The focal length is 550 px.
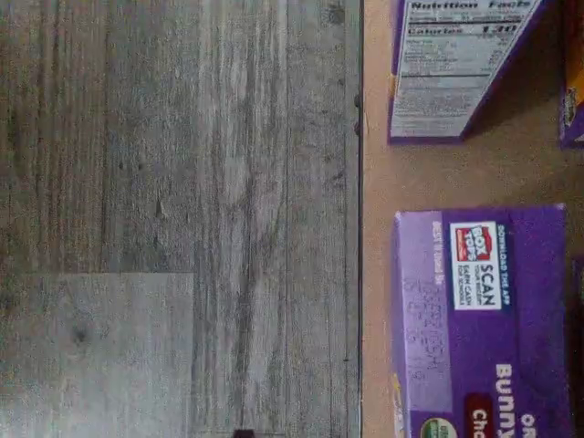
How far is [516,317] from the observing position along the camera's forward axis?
152 millimetres

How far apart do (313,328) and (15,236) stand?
0.869ft

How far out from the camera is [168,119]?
46.1 cm

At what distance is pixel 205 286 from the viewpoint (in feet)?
1.46

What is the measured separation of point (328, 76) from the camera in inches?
17.59

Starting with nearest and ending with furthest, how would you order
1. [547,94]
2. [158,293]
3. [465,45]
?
[465,45] < [547,94] < [158,293]

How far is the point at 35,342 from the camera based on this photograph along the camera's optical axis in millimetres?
459

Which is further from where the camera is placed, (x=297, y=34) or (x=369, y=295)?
(x=297, y=34)

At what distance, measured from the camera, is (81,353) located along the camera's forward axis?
0.45 metres

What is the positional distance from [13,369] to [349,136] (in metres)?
0.34

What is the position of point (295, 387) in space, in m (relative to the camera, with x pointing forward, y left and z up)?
(0.429, 0.004, -0.123)

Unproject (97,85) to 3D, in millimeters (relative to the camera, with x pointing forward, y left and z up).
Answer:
(472, 173, 122)

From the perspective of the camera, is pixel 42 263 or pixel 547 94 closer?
pixel 547 94

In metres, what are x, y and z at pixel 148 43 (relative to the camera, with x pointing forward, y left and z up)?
(0.469, 0.128, 0.157)

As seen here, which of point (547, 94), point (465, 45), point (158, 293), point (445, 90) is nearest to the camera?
point (465, 45)

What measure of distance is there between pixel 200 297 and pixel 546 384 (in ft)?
1.08

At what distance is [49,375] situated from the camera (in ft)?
1.49

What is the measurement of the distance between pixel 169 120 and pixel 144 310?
158mm

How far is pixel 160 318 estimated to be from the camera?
447 millimetres

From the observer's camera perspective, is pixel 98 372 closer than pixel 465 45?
No

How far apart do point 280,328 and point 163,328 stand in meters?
0.10

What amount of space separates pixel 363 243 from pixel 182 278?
0.539 feet

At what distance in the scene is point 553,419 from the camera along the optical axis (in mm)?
149
